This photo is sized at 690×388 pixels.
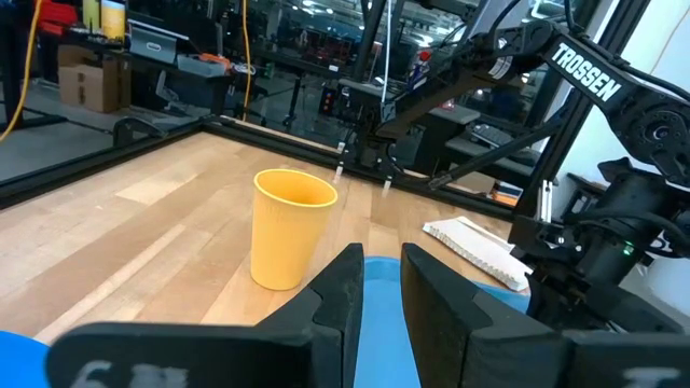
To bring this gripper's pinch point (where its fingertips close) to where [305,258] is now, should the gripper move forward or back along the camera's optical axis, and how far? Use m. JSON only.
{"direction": "forward", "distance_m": 0.258}

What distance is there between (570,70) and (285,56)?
3302 mm

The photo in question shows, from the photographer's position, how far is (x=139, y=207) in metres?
0.456

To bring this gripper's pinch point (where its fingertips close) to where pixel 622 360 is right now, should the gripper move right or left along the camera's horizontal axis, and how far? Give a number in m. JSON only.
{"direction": "right", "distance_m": 0.018}

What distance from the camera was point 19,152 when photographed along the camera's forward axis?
2.351m

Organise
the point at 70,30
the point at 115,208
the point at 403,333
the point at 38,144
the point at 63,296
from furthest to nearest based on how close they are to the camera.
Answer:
the point at 38,144 > the point at 70,30 > the point at 115,208 > the point at 403,333 > the point at 63,296

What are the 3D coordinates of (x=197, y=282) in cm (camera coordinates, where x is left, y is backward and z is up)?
(16.0, -36.9, -9.0)

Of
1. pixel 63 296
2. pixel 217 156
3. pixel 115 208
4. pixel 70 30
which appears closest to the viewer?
pixel 63 296

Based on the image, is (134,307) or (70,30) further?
(70,30)

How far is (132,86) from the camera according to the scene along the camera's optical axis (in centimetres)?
345.7

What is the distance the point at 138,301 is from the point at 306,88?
339.7cm

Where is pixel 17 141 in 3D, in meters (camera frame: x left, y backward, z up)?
(2.383, -2.492, 0.405)

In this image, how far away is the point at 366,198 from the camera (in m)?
0.724

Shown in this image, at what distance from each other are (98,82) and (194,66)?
5.924 feet

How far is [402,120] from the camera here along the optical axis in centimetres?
67.3

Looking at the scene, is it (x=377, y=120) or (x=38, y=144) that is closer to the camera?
(x=377, y=120)

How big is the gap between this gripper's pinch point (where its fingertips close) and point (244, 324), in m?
0.269

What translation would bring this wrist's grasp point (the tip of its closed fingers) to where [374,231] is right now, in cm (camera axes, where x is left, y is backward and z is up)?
(-3.5, -48.5, -3.7)

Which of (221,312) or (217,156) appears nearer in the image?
(221,312)

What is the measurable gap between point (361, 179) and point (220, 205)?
1.224 ft

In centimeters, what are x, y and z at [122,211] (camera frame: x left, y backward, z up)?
(28.4, -43.5, -1.7)

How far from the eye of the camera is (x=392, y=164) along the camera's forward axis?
76.7cm

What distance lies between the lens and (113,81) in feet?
10.763

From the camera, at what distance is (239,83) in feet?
8.568

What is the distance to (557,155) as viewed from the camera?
73.1 cm

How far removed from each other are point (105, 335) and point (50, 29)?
2.791 meters
